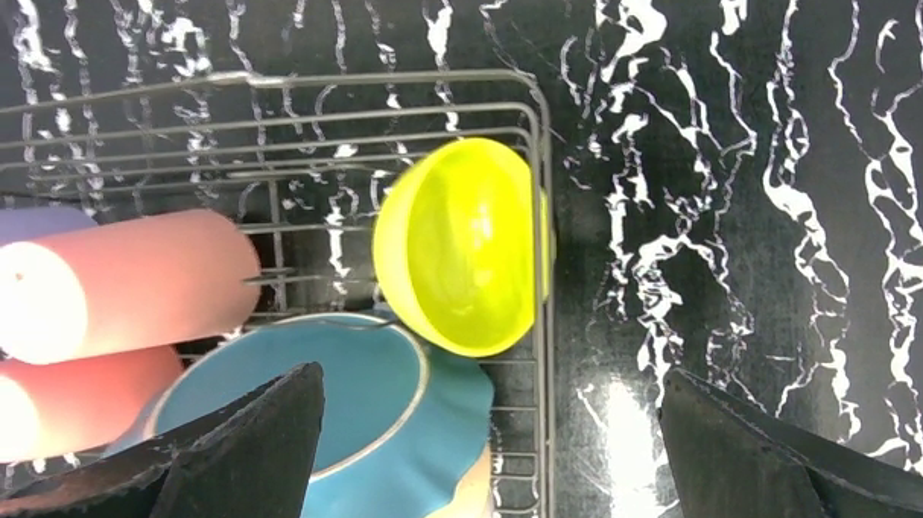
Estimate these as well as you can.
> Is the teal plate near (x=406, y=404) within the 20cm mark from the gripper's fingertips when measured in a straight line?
Yes.
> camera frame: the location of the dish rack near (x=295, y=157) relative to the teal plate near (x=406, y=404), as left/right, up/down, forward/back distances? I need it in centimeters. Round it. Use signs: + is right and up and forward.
[-9, +15, +12]
